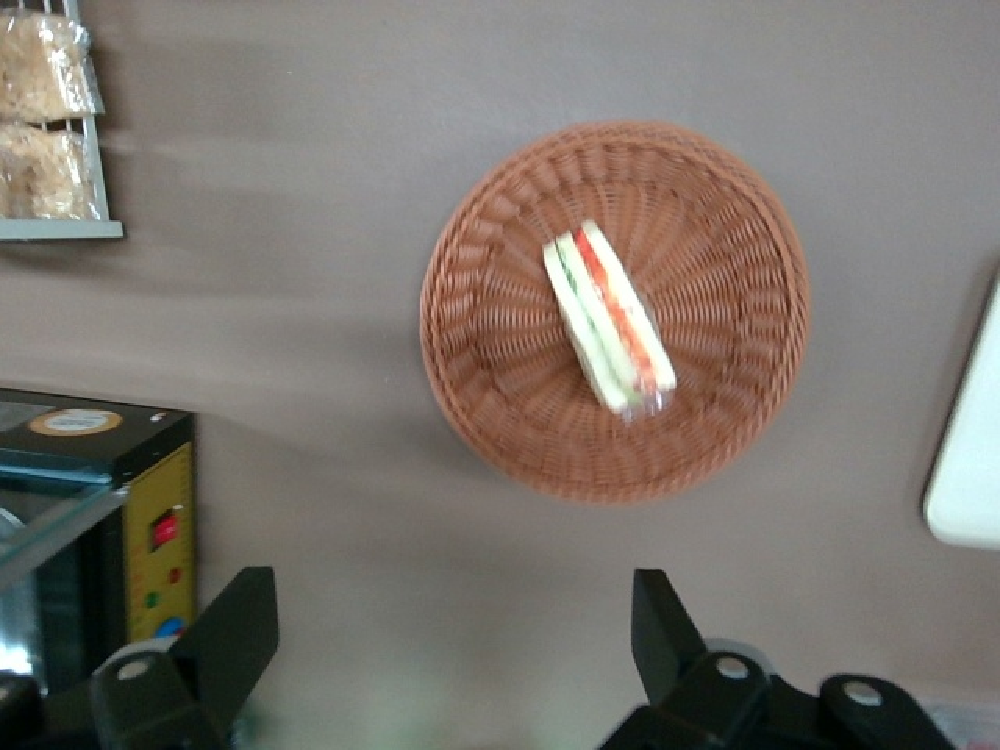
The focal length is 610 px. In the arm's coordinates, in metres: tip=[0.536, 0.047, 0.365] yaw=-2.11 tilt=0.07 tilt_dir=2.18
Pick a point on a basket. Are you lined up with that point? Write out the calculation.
Basket: at (727, 297)
Where the gripper would land: (499, 349)
Gap right in the image ≈ 0.186 m
Gap up in the image ≈ 0.042 m
Image right, in the arm's axes = (cos(yaw), sin(yaw)) = (cos(-2.11), sin(-2.11)) = (-0.513, -0.858)
Image up, in the arm's axes = (-sin(yaw), cos(yaw)) = (0.858, -0.513)
Move = gap right × image right + gap up × image up = 0.186 × (-0.513, -0.858) + 0.042 × (0.858, -0.513) = (-0.059, -0.181) m
Goal = tip + move = (0.536, 0.047) + (-0.059, -0.181) = (0.477, -0.134) m
Distance to move = √((-0.059)² + (-0.181)²) = 0.190 m
Lined up (within 0.02 m)? 0.190 ≥ 0.02, so no
